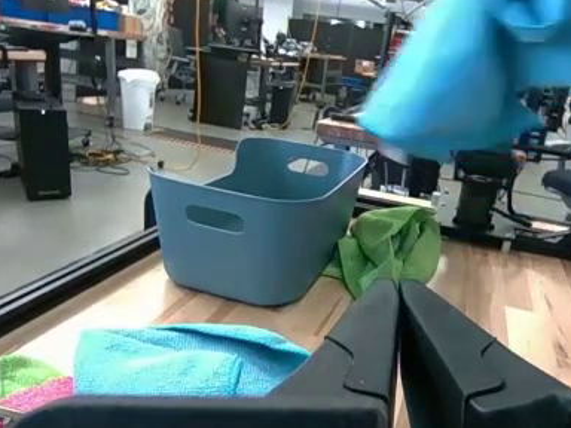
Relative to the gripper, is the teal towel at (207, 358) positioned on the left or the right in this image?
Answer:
left
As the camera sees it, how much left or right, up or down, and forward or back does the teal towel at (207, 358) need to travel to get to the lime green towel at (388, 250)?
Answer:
right: 0.110 m, then up: 0.035 m, then forward: 0.304 m
